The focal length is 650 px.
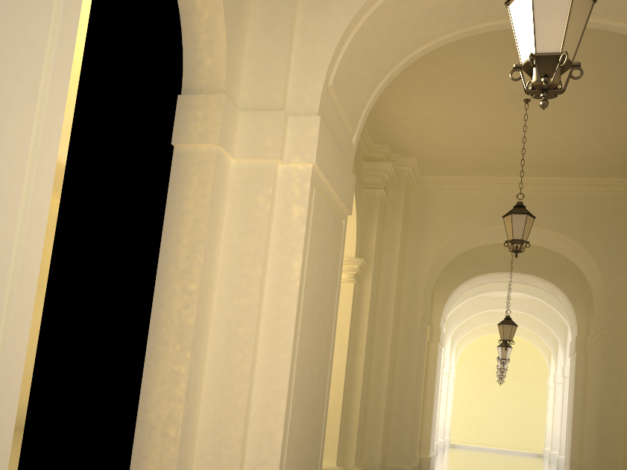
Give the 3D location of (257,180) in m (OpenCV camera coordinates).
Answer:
(-0.47, -0.45, 5.70)

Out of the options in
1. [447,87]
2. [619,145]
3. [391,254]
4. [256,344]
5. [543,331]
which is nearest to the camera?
[256,344]

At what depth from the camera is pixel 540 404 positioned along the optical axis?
3683cm

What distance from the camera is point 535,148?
12.2 metres

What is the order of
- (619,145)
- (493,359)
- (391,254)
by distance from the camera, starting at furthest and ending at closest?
(493,359) > (391,254) > (619,145)

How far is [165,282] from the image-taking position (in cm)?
533

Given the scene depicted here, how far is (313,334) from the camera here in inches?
232

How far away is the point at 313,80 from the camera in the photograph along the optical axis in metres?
5.93

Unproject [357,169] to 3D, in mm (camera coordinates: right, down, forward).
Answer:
(815, -1188, 12275)

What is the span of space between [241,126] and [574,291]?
13817 millimetres

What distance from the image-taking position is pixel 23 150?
237 cm

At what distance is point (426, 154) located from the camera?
13.1 meters

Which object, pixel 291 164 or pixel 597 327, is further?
pixel 597 327

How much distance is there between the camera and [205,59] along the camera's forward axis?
575 cm

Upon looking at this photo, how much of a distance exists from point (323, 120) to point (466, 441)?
35198 mm

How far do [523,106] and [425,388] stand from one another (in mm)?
9191

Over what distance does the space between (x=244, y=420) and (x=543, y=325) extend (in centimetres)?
2670

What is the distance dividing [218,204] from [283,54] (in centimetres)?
147

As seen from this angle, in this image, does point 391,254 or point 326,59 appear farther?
point 391,254

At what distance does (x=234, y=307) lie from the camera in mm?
5443

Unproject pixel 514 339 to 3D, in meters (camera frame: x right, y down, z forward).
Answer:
(11.92, 6.16, 38.01)

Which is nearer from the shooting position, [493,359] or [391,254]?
[391,254]

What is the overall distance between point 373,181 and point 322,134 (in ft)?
23.2
